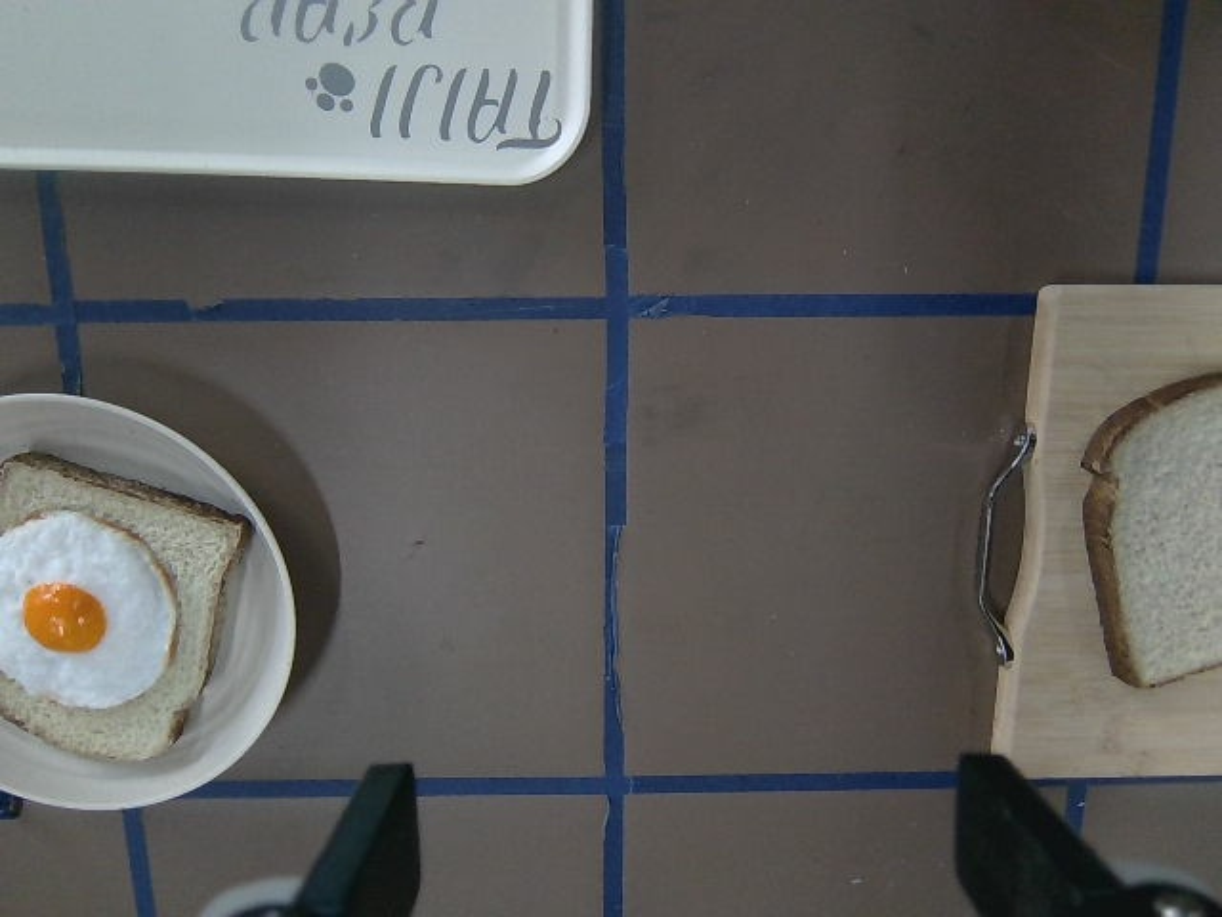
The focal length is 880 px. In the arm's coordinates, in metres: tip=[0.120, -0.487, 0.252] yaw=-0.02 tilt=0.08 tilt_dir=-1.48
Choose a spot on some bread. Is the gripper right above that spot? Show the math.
Bread: at (1152, 507)
Where the gripper would land: (637, 490)
Gap right in the image ≈ 0.229 m
Gap up in the image ≈ -0.007 m
Image right, in the arm's axes = (cos(yaw), sin(yaw)) = (cos(-0.02), sin(-0.02)) = (1.000, -0.020)
Image up, in the arm's axes = (-sin(yaw), cos(yaw)) = (0.020, 1.000)
Move = gap right × image right + gap up × image up = 0.229 × (1.000, -0.020) + (-0.007) × (0.020, 1.000) = (0.229, -0.012) m
New position = tip + move = (0.120, -0.487) + (0.229, -0.012) = (0.349, -0.499) m
Length of the move = √(0.229² + (-0.012)²) = 0.229 m
Lined up (within 0.02 m)? 0.229 ≥ 0.02, so no
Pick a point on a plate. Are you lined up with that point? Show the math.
Plate: at (107, 438)
Where the gripper would land: (637, 490)
Gap right in the image ≈ -0.236 m
Gap up in the image ≈ 0.030 m
Image right, in the arm's axes = (cos(yaw), sin(yaw)) = (cos(-0.02), sin(-0.02)) = (1.000, -0.020)
Image up, in the arm's axes = (-sin(yaw), cos(yaw)) = (0.020, 1.000)
Move = gap right × image right + gap up × image up = -0.236 × (1.000, -0.020) + 0.030 × (0.020, 1.000) = (-0.235, 0.035) m
New position = tip + move = (0.120, -0.487) + (-0.235, 0.035) = (-0.115, -0.452) m
Length of the move = √((-0.235)² + 0.035²) = 0.238 m
Lined up (within 0.02 m)? 0.238 ≥ 0.02, so no
